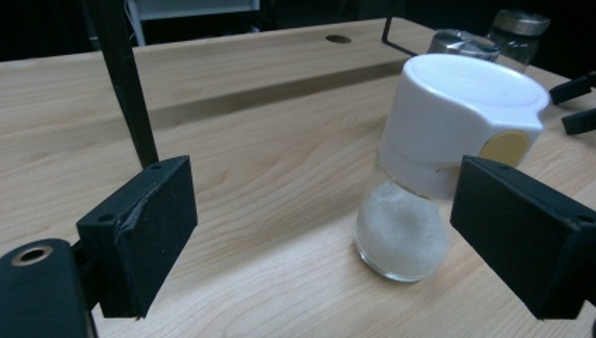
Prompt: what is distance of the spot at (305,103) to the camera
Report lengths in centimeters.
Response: 42.8cm

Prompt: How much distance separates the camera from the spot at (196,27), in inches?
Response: 80.4in

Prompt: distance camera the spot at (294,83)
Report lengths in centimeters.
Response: 47.0cm

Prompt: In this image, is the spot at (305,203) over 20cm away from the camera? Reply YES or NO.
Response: YES

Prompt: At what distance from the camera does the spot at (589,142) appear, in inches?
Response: 15.8in

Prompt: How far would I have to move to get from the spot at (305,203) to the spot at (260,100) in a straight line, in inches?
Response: 7.8in

